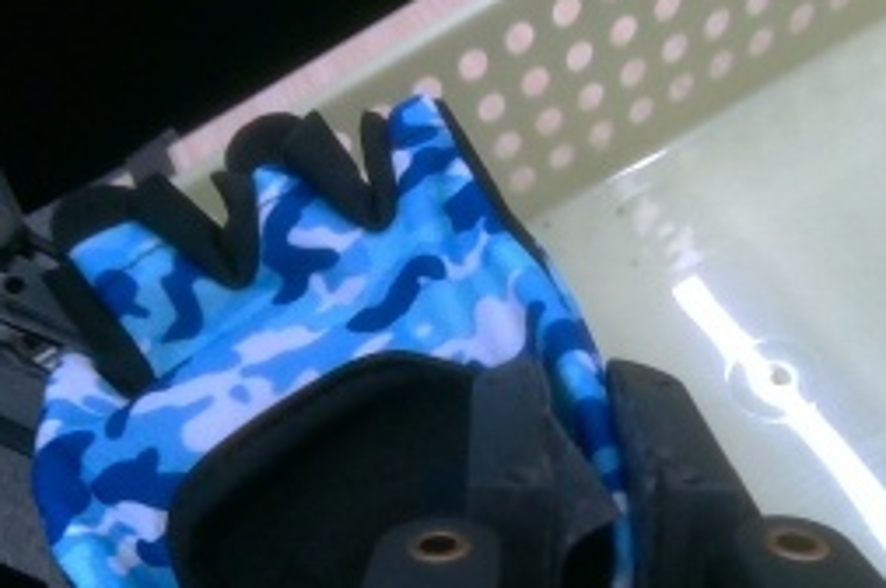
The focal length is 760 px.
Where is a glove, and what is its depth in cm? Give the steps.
Location: (295, 327)
Edge pixels: (35, 492), (545, 262)
Apparent span = sqrt((545 - 35)^2 + (492 - 262)^2) = 559 px
Actual span: about 7.1 cm
Distance = focal length * actual span / apparent span = 760 * 7.1 / 559 = 9.7 cm
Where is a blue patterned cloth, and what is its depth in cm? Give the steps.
Location: (435, 288)
Edge pixels: (35, 463), (564, 290)
Apparent span = sqrt((564 - 35)^2 + (463 - 290)^2) = 557 px
Actual span: about 7.1 cm
Distance = focal length * actual span / apparent span = 760 * 7.1 / 557 = 9.7 cm
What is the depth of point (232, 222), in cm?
11.1
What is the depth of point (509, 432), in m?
0.081
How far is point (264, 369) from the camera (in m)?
0.100
